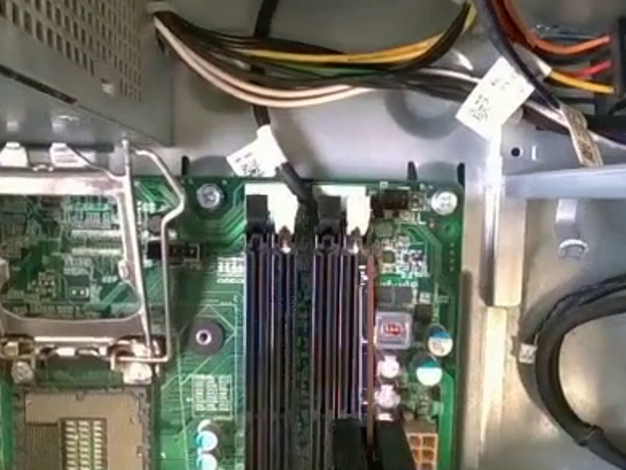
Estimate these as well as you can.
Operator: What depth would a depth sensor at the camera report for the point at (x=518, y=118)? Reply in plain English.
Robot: Estimated at 0.194 m.
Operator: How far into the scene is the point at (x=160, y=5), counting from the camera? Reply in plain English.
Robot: It's roughly 0.176 m from the lens.
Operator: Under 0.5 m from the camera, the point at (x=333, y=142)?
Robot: Yes.
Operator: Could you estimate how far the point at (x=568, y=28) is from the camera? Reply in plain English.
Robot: That's 0.185 m.
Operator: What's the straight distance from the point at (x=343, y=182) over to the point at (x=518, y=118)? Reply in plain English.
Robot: ~0.057 m
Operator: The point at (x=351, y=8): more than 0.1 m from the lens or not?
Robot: Yes.
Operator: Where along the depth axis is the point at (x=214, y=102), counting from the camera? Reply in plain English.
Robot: About 0.202 m.
